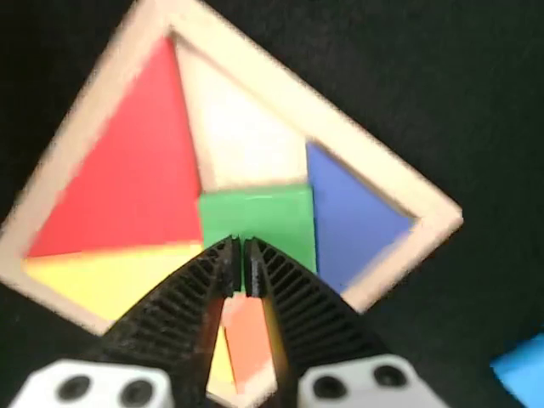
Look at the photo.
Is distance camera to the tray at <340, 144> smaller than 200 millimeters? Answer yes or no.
Yes

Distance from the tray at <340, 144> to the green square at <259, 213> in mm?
35 millimeters

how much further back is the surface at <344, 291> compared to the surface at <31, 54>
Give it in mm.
26 millimeters

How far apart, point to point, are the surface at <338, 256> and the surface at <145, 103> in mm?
82 millimeters

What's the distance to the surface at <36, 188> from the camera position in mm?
129 millimeters

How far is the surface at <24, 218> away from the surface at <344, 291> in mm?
116 millimeters

